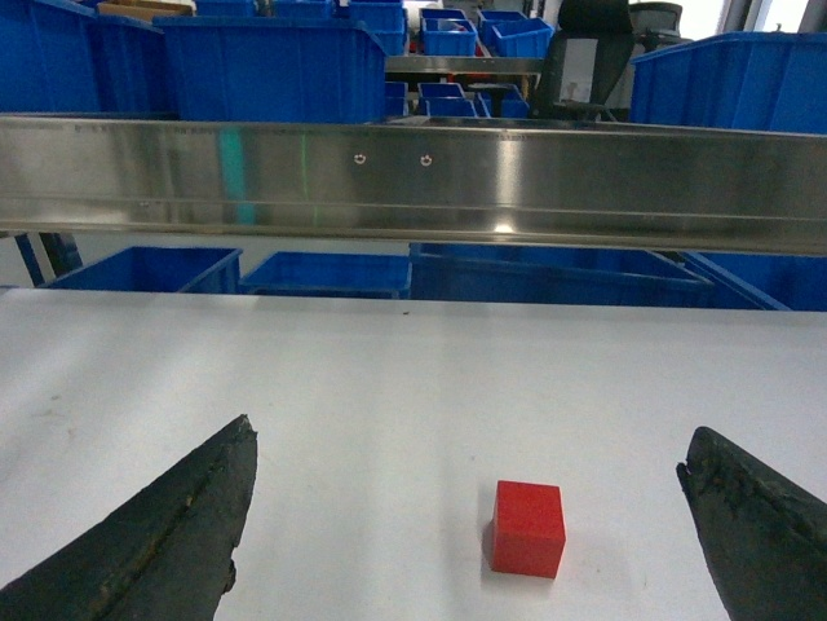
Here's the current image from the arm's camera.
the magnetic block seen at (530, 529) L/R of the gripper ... right
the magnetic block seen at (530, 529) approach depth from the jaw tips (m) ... 0.10
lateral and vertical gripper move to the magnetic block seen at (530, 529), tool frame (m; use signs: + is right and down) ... [0.04, 0.16]
